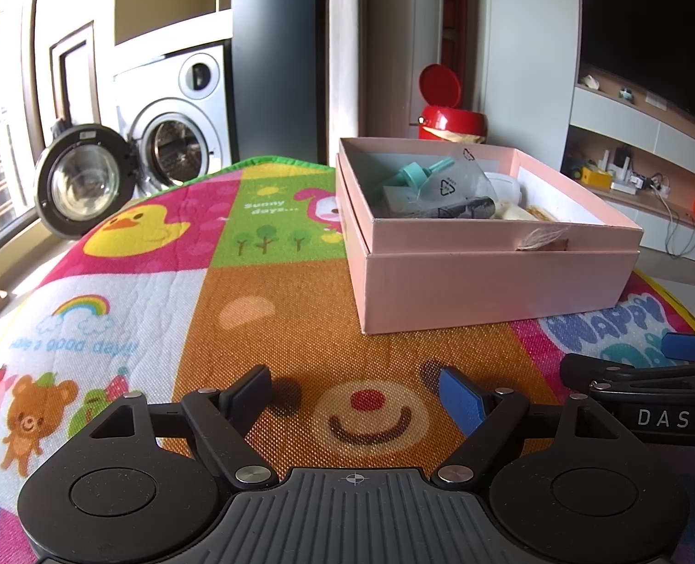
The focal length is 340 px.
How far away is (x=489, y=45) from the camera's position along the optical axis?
1.147 metres

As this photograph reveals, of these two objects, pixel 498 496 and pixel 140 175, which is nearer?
pixel 498 496

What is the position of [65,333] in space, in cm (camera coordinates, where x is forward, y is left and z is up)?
(17.3, 19.2, -3.3)

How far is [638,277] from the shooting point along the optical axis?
0.793ft

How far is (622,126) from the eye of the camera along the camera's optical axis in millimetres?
1169

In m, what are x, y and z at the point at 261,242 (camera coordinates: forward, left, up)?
(0.276, 0.071, 0.033)

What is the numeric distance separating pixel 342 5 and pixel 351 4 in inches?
1.14

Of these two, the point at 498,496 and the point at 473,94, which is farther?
the point at 473,94

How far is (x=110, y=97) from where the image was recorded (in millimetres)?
1093

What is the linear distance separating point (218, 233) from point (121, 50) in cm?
147.3

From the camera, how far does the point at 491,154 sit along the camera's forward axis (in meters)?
0.325

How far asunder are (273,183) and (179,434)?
1.150ft

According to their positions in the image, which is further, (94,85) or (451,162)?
(94,85)

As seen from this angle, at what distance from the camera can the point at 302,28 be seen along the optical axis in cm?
89.6

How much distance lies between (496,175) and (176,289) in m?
0.309

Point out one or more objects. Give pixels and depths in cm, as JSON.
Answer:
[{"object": "colourful cartoon play mat", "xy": [168, 282], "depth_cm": 22.9}]

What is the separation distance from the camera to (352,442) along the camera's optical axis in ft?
0.440

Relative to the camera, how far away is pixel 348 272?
24.0 centimetres
